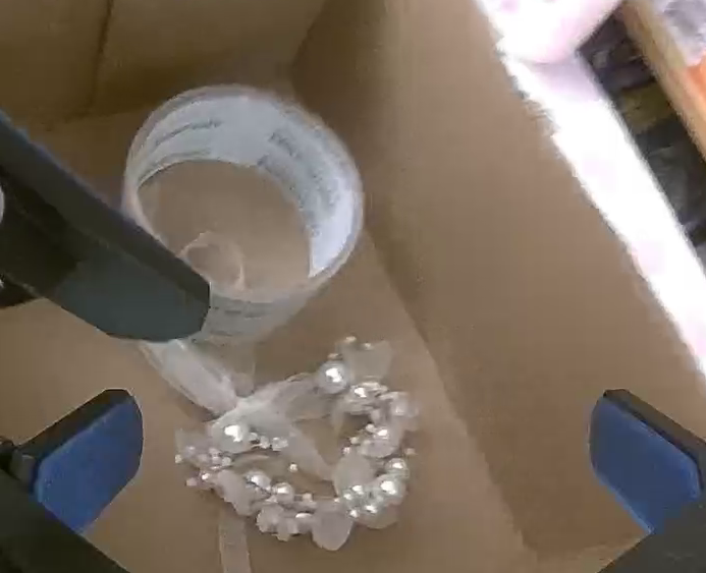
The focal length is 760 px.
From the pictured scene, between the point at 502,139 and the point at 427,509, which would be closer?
the point at 502,139

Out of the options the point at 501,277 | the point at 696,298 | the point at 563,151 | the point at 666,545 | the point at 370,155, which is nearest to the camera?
the point at 666,545

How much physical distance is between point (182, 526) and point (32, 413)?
0.061 m

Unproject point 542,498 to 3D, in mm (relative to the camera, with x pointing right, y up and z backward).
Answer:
(67, -77, -262)

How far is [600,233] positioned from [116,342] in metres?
0.159

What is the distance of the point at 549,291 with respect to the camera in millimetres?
232

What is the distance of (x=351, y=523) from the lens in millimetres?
244

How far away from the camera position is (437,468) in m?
0.277

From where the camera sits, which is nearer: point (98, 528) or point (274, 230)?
point (98, 528)

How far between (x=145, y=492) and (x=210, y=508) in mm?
22

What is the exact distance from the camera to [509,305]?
24.9 cm

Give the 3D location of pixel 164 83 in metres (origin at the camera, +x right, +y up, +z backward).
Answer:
(-0.074, 0.078, -0.283)

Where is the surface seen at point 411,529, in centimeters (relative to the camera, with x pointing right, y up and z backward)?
(2.0, -8.7, -26.3)

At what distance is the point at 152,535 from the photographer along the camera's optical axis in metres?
0.229

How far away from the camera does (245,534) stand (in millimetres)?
239

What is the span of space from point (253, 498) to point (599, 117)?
28.6 cm

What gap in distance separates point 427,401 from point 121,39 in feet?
0.566

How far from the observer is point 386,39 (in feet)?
0.858

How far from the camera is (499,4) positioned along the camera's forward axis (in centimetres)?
37.4

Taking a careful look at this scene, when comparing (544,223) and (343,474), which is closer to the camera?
(544,223)

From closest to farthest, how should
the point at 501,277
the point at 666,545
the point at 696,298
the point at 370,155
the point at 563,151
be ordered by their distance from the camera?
1. the point at 666,545
2. the point at 563,151
3. the point at 501,277
4. the point at 370,155
5. the point at 696,298

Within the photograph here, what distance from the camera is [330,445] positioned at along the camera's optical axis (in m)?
0.256

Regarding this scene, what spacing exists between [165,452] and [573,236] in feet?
0.479
